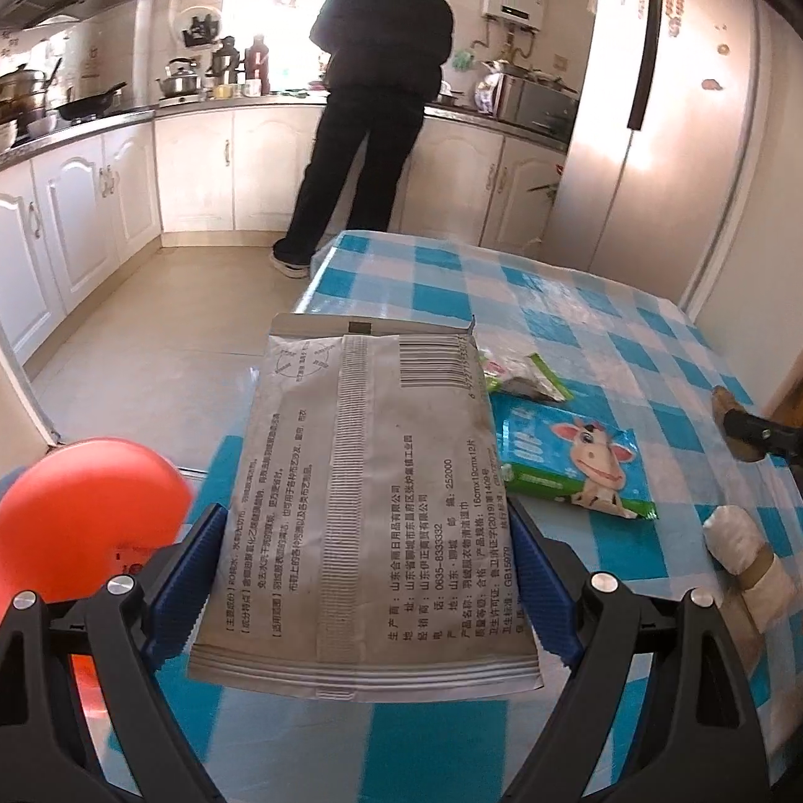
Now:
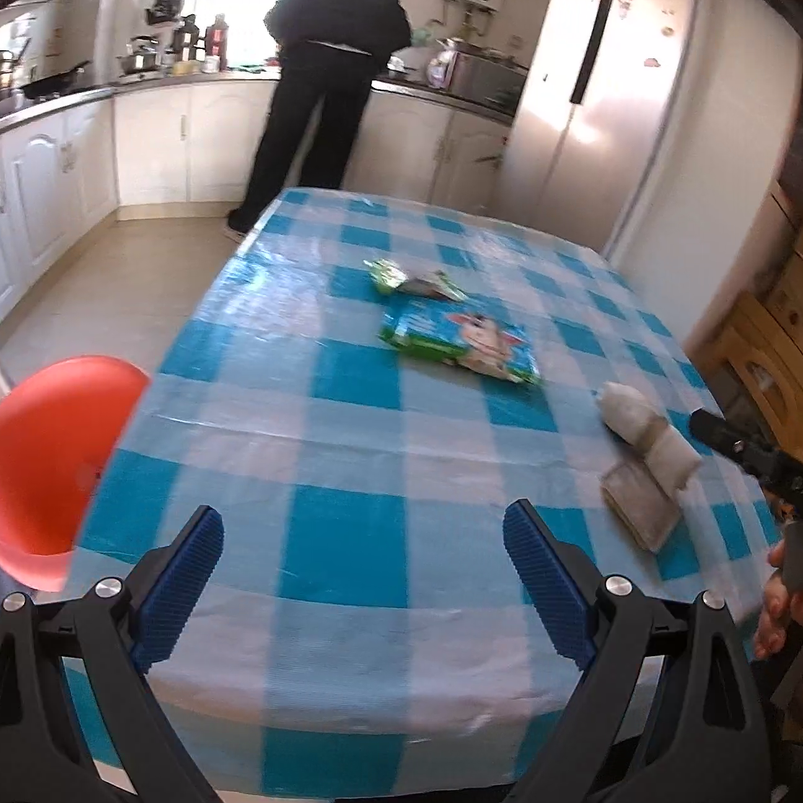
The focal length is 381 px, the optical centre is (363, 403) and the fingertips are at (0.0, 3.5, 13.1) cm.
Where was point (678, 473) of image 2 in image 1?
[774, 611]
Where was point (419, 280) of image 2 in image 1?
[519, 379]
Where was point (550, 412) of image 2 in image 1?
[661, 551]
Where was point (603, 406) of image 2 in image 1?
[712, 534]
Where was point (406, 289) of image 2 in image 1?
[505, 389]
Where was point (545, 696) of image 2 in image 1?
out of view
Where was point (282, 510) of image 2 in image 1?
[360, 729]
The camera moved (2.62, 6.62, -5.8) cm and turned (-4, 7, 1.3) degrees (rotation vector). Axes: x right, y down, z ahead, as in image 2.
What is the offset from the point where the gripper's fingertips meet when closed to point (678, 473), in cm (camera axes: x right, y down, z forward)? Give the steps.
Match in image 1: (774, 611)
Lens distortion: too large to triangulate
Depth ≈ 19.4 cm
Right of the camera ≈ 21.9 cm
Down from the camera ≈ 4.8 cm
Offset = (right, down, depth) - fingertips = (21.9, 4.8, 19.4) - (0.0, 3.5, 13.1) = (21.9, 1.3, 6.3) cm
Between the fingers? no
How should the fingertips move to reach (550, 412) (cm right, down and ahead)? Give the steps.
Match in image 1: (661, 551)
Lens distortion: too large to triangulate
Depth ≈ 25.0 cm
Right of the camera ≈ 13.5 cm
Down from the camera ≈ 0.6 cm
Offset = (right, down, depth) - fingertips = (13.5, 0.6, 25.0) - (0.0, 3.5, 13.1) = (13.5, -2.9, 11.9) cm
Between the fingers? no
